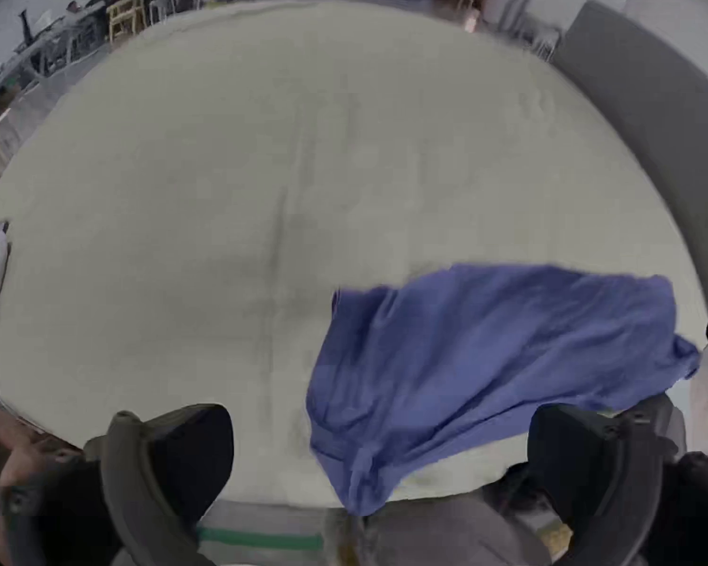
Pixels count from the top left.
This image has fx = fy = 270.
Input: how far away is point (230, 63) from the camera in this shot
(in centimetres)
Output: Approximately 38.7 cm.
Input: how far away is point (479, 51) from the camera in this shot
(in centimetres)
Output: Approximately 62.0 cm.
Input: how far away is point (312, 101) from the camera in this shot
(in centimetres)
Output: Approximately 40.1 cm.
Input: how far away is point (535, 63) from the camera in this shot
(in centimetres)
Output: Approximately 77.1 cm.
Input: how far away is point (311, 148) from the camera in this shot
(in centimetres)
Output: Approximately 40.4 cm.
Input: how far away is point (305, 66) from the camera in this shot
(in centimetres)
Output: Approximately 40.5 cm.
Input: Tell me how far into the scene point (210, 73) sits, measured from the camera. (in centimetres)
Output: Approximately 37.4 cm.
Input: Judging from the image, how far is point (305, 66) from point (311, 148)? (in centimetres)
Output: Approximately 19.7 cm.
